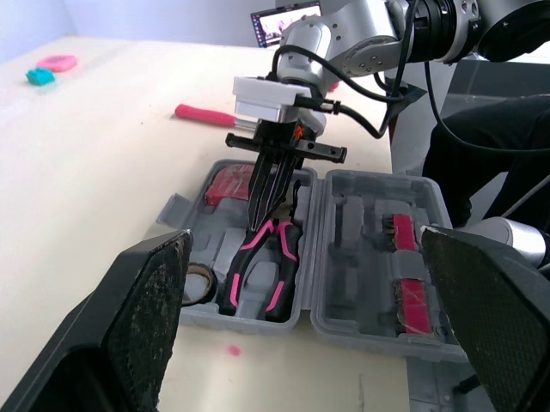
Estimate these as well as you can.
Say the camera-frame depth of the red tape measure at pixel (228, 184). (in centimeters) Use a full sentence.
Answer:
The red tape measure at pixel (228, 184) has a depth from the camera of 34.5 cm.
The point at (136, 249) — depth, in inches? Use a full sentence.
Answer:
Measured from the camera, the point at (136, 249) is 2.9 in away.
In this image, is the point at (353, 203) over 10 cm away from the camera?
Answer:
yep
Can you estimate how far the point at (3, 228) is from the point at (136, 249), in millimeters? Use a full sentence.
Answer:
Between the point at (136, 249) and the point at (3, 228), the distance is 333 mm.
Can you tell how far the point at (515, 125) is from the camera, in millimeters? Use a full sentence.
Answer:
The z-distance from the camera to the point at (515, 125) is 781 mm.
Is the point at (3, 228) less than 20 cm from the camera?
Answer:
nope
